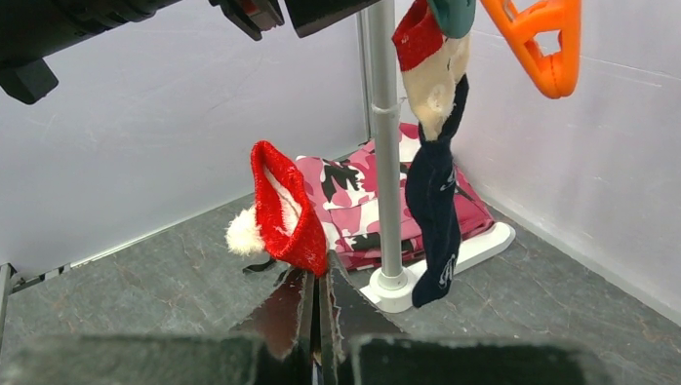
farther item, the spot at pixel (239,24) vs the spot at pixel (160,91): The spot at pixel (160,91).
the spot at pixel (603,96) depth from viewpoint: 19 inches.
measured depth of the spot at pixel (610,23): 18 inches.
